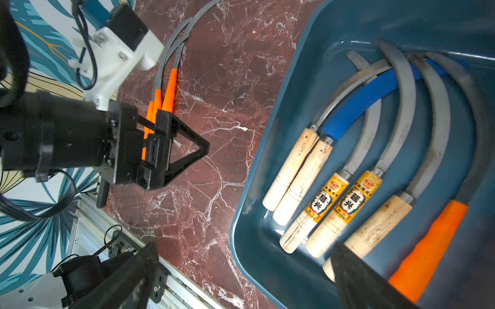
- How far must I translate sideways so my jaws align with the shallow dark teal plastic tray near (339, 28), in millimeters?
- Right: 126 millimeters.
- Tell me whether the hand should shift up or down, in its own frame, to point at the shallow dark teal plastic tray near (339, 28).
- Up.
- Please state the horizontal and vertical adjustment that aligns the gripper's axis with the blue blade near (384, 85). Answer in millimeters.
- Right: 178 millimeters and up: 60 millimeters.
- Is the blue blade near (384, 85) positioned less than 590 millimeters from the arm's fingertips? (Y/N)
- Y.
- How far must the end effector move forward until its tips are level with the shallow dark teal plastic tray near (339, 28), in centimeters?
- ~21.3 centimeters.
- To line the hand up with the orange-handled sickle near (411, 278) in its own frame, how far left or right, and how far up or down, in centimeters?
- Right: 19.2 centimeters and down: 12.2 centimeters.
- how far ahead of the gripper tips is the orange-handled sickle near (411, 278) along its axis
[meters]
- ~0.057 meters.
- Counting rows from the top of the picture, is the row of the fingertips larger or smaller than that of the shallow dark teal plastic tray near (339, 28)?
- Larger.
